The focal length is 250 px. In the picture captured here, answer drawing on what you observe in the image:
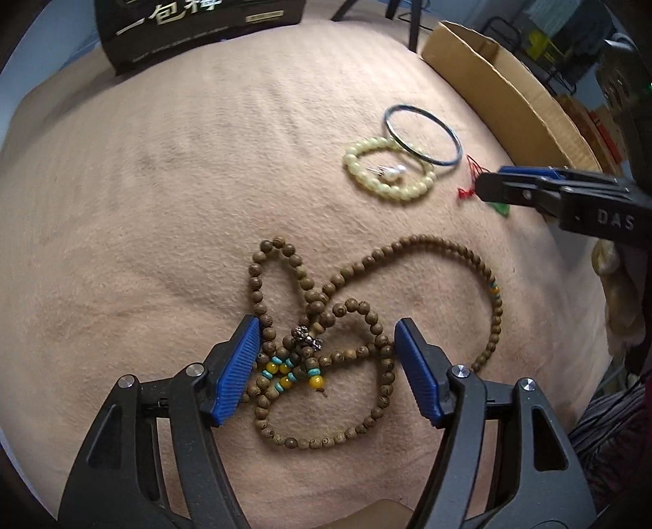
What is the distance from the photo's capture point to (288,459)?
0.099 m

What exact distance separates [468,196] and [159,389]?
0.701ft

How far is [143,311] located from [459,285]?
18.6cm

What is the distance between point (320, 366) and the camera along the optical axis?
0.114m

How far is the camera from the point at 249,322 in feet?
0.342

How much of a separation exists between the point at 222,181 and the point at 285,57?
0.155 m

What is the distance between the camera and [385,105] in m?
0.178

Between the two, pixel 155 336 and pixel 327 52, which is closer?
pixel 155 336

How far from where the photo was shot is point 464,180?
0.169m

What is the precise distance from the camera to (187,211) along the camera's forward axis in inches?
4.93

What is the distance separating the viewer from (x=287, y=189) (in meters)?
0.139

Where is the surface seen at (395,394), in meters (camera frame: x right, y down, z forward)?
(0.037, 0.074, 0.117)

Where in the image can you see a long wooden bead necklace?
[432,240]

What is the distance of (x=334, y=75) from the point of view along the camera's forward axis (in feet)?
0.592

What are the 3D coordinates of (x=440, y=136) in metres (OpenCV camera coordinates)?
(0.096, -0.102, 0.179)

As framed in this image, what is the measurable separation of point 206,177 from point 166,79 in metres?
0.140

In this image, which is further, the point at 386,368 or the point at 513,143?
the point at 513,143

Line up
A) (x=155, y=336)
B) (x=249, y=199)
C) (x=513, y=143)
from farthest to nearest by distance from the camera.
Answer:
(x=513, y=143) > (x=249, y=199) > (x=155, y=336)
